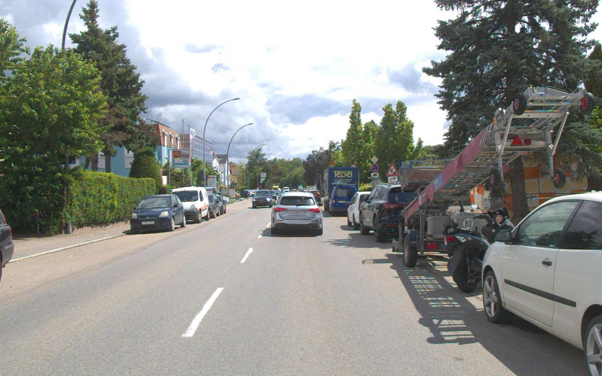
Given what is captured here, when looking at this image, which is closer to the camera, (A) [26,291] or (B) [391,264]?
(A) [26,291]

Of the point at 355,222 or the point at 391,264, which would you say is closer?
the point at 391,264

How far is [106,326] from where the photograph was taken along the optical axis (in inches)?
251

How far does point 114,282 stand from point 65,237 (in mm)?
11220

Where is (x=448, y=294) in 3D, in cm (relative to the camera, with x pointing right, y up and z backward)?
(219, -151, -824)

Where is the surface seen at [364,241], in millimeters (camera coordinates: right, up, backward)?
(1942, -1549, -16969)

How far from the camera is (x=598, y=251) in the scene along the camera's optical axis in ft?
14.3

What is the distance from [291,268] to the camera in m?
11.1

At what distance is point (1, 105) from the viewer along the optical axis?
1861cm

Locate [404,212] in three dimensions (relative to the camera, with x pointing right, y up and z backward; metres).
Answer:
(2.59, -0.60, -13.99)

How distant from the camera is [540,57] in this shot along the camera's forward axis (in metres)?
17.5

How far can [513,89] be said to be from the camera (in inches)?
703

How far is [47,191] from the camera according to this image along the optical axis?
1955cm

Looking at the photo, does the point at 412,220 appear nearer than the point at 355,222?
Yes

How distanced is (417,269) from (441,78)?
10910 mm

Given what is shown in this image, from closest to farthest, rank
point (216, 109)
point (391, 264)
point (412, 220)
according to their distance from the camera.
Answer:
point (391, 264) → point (412, 220) → point (216, 109)

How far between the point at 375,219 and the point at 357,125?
4293cm

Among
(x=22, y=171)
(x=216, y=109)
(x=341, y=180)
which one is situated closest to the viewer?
(x=22, y=171)

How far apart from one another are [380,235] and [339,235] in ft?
9.18

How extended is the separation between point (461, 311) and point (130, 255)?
8.90 m

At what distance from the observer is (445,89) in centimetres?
1904

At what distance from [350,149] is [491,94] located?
126ft

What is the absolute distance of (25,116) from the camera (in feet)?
62.4
